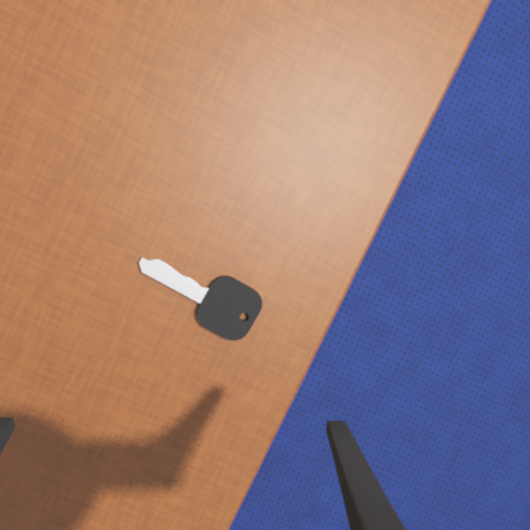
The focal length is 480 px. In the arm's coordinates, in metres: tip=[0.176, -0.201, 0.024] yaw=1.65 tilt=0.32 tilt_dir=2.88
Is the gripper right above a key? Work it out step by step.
Key: at (212, 299)
Where the gripper would land: (169, 353)
Gap right in the image ≈ 0.018 m
Gap up in the image ≈ 0.026 m
Image right, in the arm's axes = (cos(yaw), sin(yaw)) = (cos(1.65), sin(1.65)) = (-0.079, 0.997)
Image up, in the arm's axes = (-sin(yaw), cos(yaw)) = (-0.997, -0.079)
Move = gap right × image right + gap up × image up = 0.018 × (-0.079, 0.997) + 0.026 × (-0.997, -0.079) = (-0.027, 0.016) m
Goal = tip + move = (0.176, -0.201) + (-0.027, 0.016) = (0.149, -0.185) m
Length of the move = √((-0.027)² + 0.016²) = 0.031 m
Lined up (within 0.02 m)? 0.031 ≥ 0.02, so no
